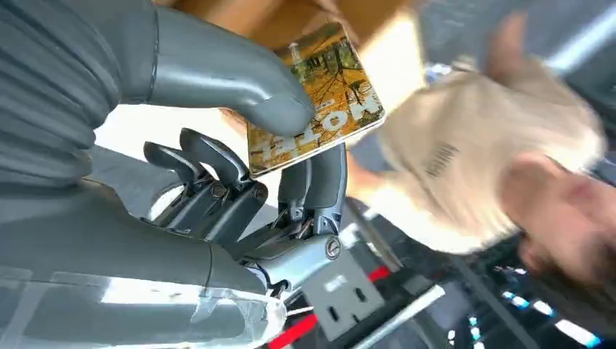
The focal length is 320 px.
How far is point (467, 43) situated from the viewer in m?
0.516

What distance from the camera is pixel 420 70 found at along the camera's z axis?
50.7 cm

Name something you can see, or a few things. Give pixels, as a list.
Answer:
- yellow printed card [319, 101]

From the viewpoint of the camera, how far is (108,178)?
1335mm

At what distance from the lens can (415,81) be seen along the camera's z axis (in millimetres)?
523
